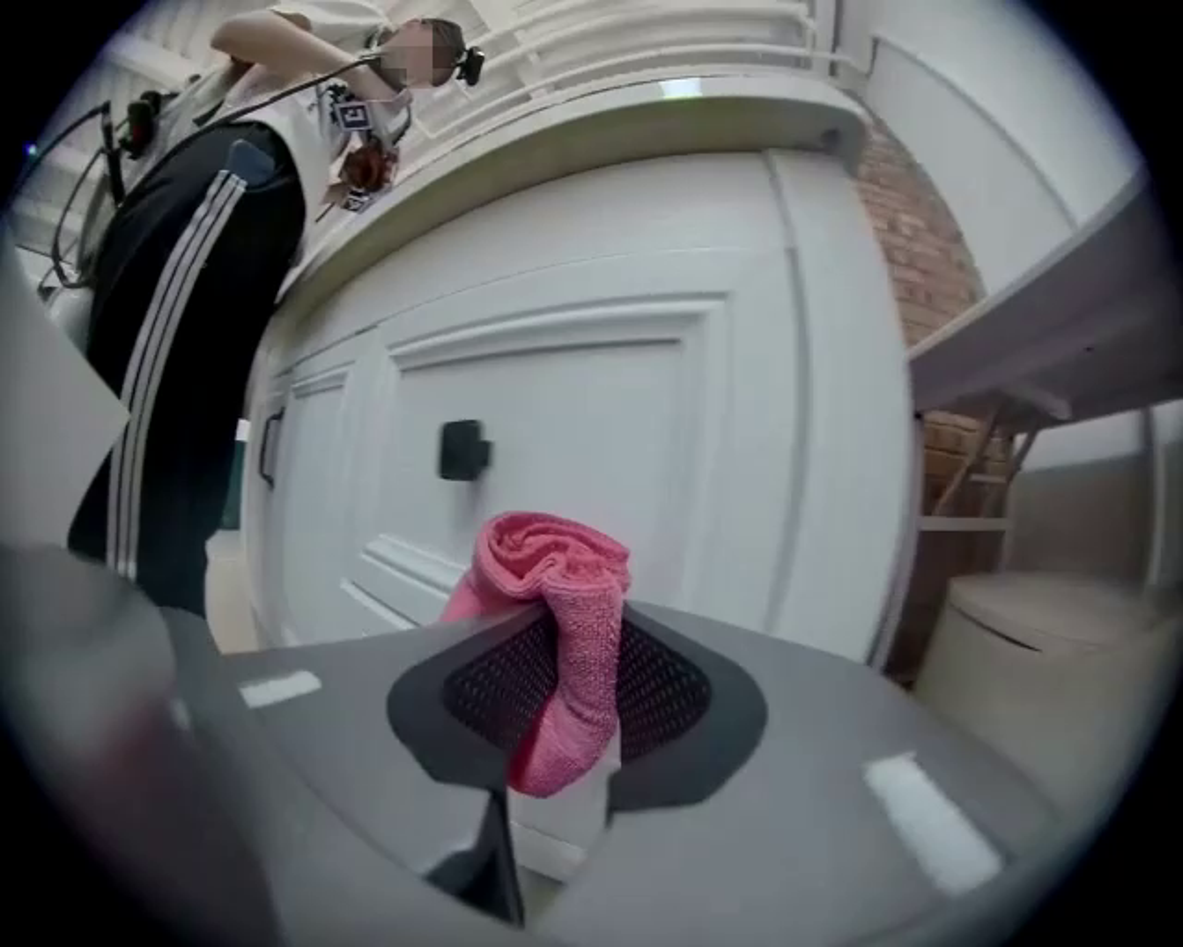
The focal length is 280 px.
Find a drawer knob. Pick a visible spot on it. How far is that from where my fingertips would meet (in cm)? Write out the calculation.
Where the fingertips would meet: pixel (574, 598), depth ≈ 10.7 cm
Drawer knob: pixel (461, 448), depth ≈ 13.1 cm
Ahead = object depth - fingertip depth = 13.1 - 10.7 = 2.4 cm
Right of the fingertips ≈ -5.7 cm
Down from the fingertips ≈ -6.2 cm
Distance = √(ahead² + right² + down²) = √(2.4² + (-5.7)² + (-6.2)²) = 8.8 cm
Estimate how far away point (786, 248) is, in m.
0.095
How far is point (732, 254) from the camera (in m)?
0.104
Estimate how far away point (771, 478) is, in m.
0.098
